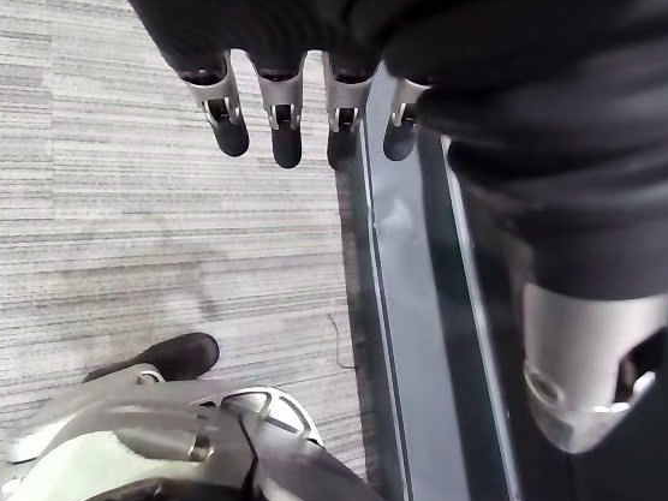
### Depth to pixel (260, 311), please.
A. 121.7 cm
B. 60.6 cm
B

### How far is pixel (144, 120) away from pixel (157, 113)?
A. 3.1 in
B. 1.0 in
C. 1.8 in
B

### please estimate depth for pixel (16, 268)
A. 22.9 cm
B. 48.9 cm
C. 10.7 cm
B

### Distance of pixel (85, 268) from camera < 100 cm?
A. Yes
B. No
A

